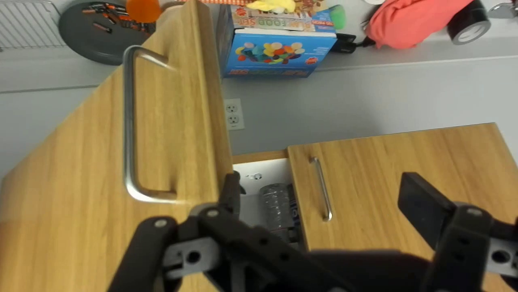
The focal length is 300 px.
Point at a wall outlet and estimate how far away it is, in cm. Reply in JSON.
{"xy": [234, 120], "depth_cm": 95.3}
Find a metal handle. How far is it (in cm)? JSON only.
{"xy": [328, 217], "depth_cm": 48.2}
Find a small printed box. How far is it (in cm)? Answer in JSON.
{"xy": [272, 44], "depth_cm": 74.3}
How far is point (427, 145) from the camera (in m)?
0.574
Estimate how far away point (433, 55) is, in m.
1.122
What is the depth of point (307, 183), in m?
0.514
